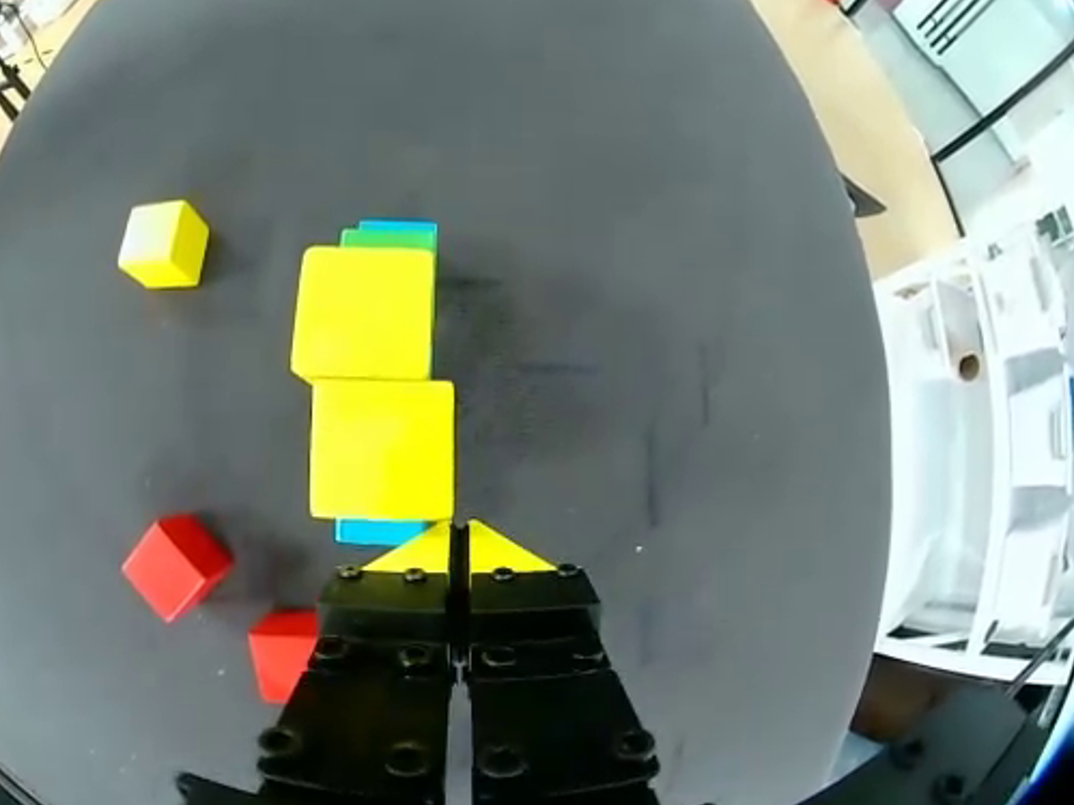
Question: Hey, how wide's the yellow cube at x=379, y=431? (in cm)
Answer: 3.0

